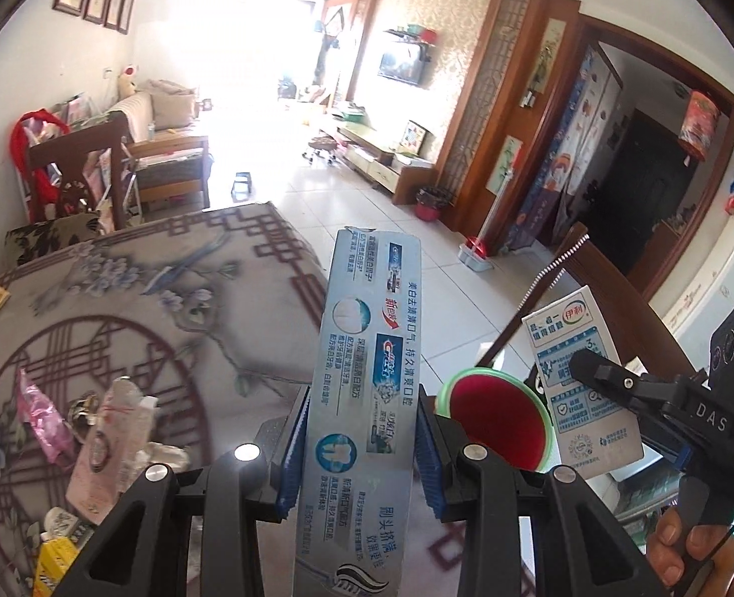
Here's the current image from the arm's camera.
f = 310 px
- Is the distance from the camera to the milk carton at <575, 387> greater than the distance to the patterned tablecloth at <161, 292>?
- No.
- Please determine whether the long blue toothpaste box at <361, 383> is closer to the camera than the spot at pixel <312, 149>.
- Yes.
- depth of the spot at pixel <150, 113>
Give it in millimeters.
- 2029 mm.
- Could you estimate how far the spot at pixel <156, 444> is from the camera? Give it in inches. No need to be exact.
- 8 in.
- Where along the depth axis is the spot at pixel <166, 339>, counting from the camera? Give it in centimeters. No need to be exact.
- 35 cm.
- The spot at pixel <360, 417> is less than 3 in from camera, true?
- No.
